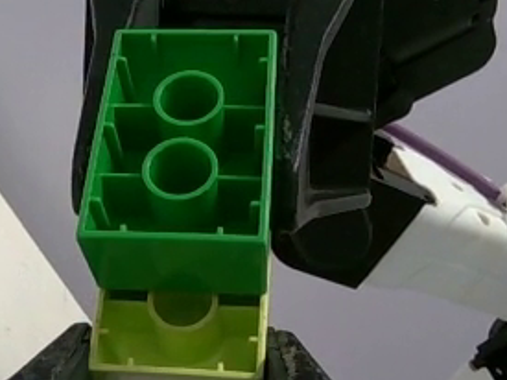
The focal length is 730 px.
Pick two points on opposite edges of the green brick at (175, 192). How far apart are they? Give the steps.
Physical size: about 5.1 cm
Edge pixels: (172, 290), (180, 30)
Apparent size = sqrt((180 - 172)^2 + (290 - 30)^2) = 260 px
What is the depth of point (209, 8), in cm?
20.4
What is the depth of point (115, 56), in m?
0.138
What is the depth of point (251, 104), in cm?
14.1
